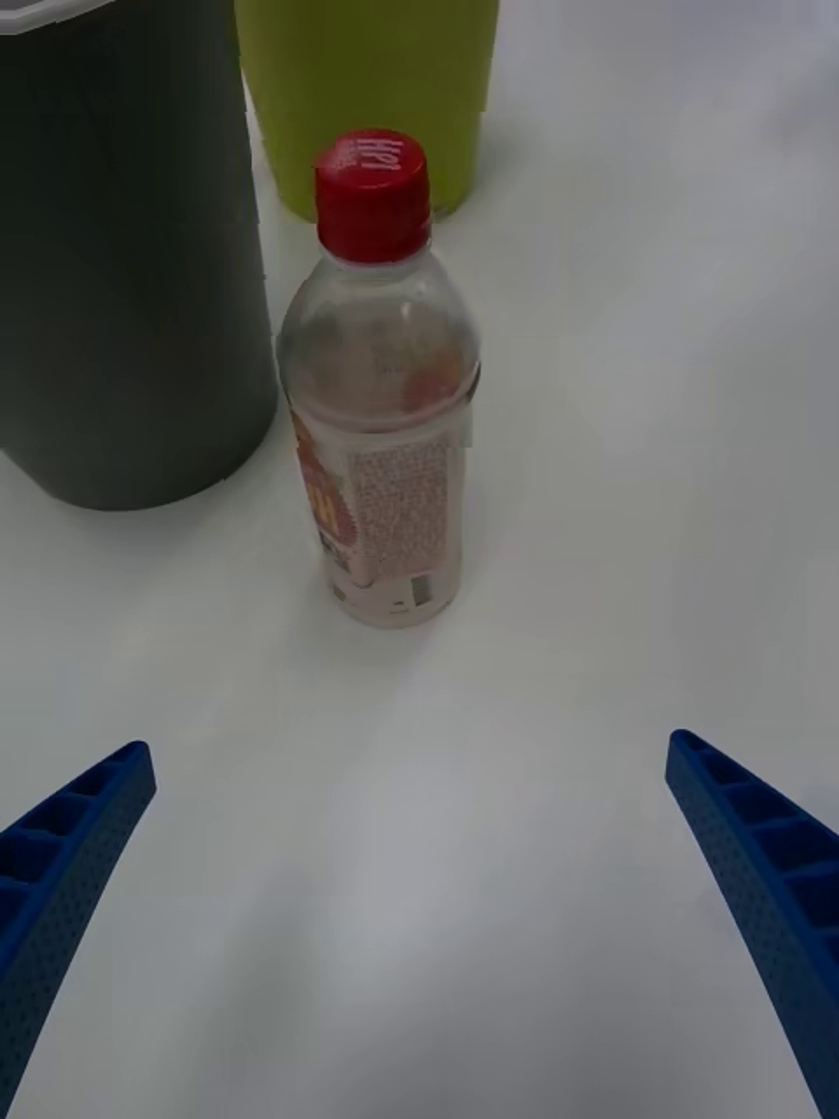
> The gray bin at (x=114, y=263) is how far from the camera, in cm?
approx. 25.4cm
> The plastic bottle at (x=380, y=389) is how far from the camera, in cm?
approx. 20.8cm
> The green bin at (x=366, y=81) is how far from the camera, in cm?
approx. 41.0cm
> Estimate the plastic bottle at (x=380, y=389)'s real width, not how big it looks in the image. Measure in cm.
approx. 6.5cm
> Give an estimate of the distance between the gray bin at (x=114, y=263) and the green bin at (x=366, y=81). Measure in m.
approx. 0.251m
